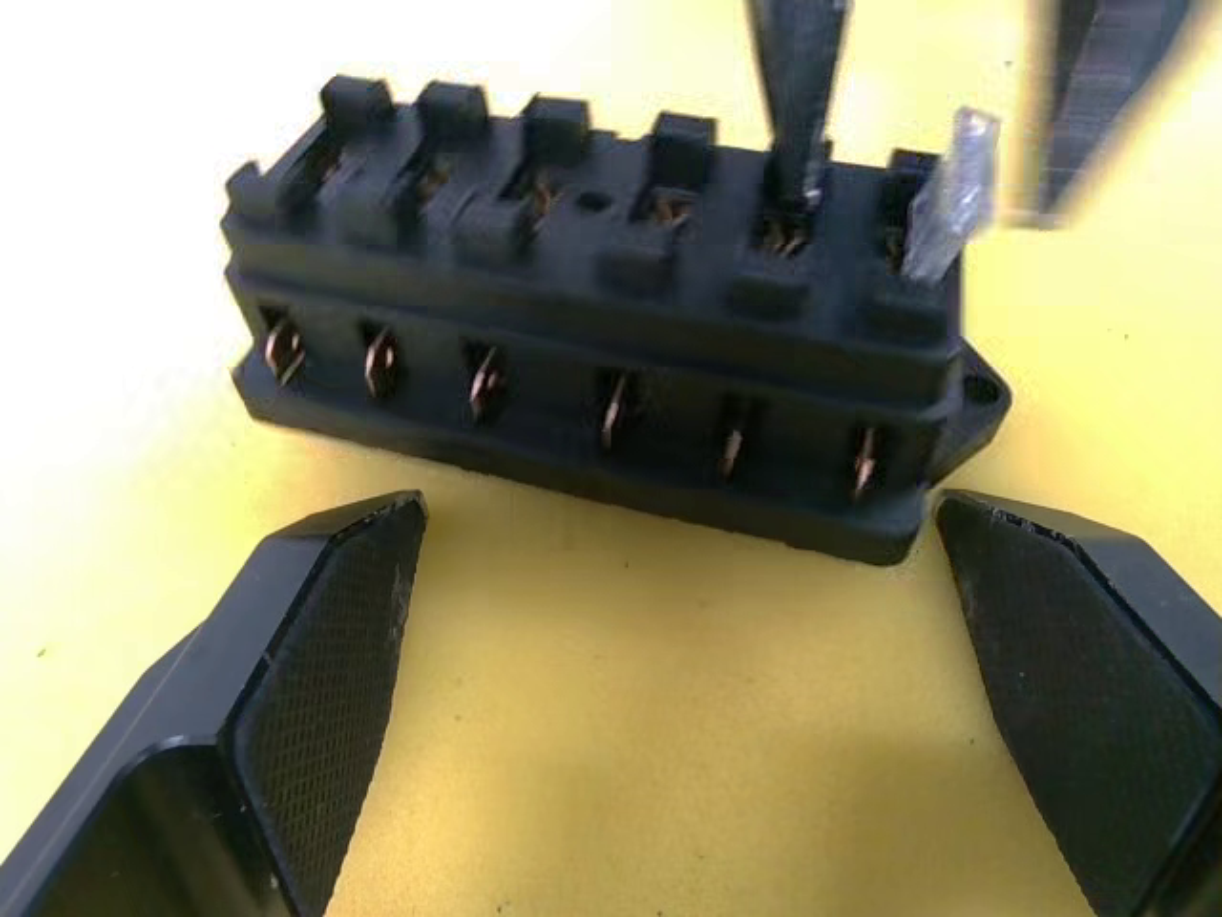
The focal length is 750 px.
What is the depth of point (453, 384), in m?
0.10
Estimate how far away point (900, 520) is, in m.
0.09
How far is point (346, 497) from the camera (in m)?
0.11
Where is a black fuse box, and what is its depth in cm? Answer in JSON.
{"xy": [545, 300], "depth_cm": 8.3}
